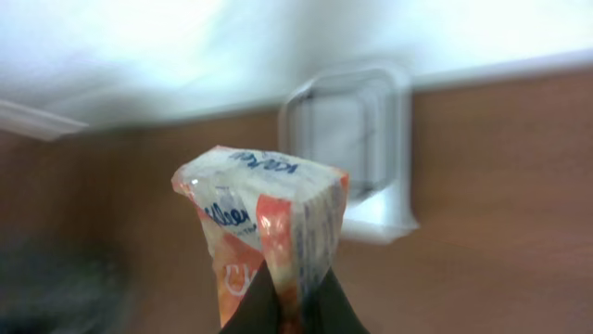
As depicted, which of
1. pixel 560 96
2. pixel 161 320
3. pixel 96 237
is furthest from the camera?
pixel 96 237

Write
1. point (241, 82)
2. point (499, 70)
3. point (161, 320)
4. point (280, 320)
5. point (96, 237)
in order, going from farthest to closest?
point (96, 237)
point (161, 320)
point (241, 82)
point (499, 70)
point (280, 320)

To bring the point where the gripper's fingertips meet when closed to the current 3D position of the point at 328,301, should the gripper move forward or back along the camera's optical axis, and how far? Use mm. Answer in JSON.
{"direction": "back", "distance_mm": 28}

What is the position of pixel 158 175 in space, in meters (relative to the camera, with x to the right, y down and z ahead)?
(-0.209, 0.015, 0.465)

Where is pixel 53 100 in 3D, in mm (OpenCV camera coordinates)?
(-385, -104, 477)

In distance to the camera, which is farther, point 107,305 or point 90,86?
point 107,305

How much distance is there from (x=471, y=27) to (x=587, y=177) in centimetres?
13.0

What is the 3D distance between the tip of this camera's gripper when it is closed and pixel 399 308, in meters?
0.191

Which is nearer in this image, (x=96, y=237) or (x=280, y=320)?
(x=280, y=320)

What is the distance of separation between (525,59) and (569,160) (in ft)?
0.267

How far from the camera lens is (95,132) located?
627mm

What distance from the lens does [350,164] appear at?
0.290m

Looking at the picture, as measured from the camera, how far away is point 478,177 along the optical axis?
23.8 centimetres

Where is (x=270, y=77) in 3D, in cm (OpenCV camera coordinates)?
(-2.4, -9.1, 31.0)

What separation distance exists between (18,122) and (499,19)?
827 mm

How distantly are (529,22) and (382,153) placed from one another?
137mm

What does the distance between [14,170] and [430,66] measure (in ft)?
2.908

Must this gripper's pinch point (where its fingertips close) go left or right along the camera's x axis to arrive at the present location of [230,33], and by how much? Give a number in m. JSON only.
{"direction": "left", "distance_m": 0.053}

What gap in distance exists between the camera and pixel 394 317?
0.803 ft

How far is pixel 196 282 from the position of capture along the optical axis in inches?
14.51

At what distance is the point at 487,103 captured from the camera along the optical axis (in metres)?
0.248

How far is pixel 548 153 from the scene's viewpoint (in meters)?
0.219

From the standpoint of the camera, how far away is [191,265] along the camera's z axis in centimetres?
38.0

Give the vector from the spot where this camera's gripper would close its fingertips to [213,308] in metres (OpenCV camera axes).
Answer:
(-0.092, 0.129, 0.250)

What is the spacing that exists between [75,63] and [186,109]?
137mm

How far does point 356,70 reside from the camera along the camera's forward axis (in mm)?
274

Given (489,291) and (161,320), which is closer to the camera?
(489,291)
